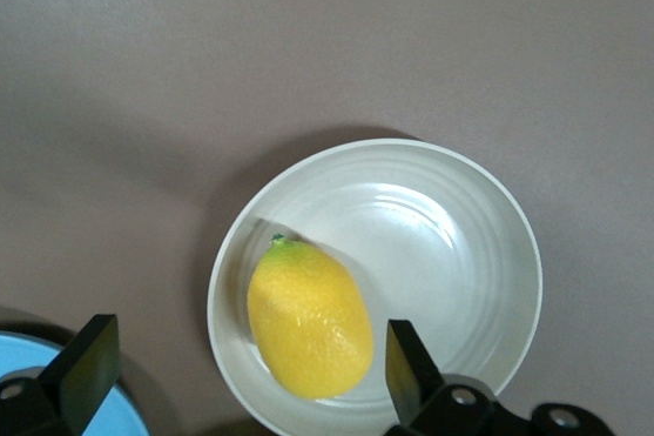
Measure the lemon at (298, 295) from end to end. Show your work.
Physical size ≈ 8.8 cm
Endpoints: (275, 236), (338, 394)
Size in the image = √((338 - 275)² + (394 - 236)²) = 170 px
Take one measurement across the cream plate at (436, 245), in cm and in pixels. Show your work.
Physical size ≈ 19.4 cm
Endpoints: (213, 351), (528, 224)
Size in the image = √((528 - 213)² + (351 - 224)²) = 340 px
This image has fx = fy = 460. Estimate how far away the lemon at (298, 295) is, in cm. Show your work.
Depth = focal length · physical size / size in the image = 460 · 8.8 / 170 = 23.8 cm
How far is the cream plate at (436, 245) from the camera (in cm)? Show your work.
Depth = focal length · physical size / size in the image = 460 · 19.4 / 340 = 26.2 cm
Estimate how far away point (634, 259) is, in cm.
29.9
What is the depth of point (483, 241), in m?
0.276
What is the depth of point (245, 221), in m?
0.253
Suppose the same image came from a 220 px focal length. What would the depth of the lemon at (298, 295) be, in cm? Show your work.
Depth = focal length · physical size / size in the image = 220 · 8.8 / 170 = 11.4 cm
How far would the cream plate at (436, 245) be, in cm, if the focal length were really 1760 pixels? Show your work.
Depth = focal length · physical size / size in the image = 1760 · 19.4 / 340 = 100.4 cm
